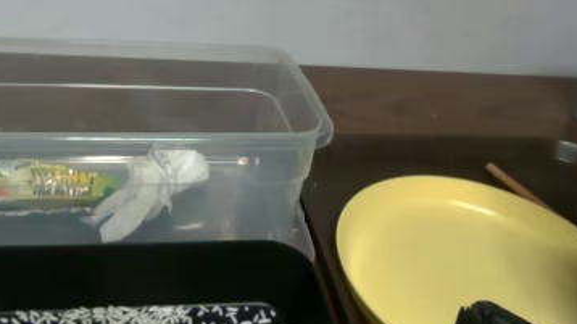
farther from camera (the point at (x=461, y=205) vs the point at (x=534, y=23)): The point at (x=534, y=23).
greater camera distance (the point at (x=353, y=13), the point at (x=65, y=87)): The point at (x=353, y=13).
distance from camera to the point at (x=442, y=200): 41 centimeters.
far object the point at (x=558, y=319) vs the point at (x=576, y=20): The point at (x=576, y=20).
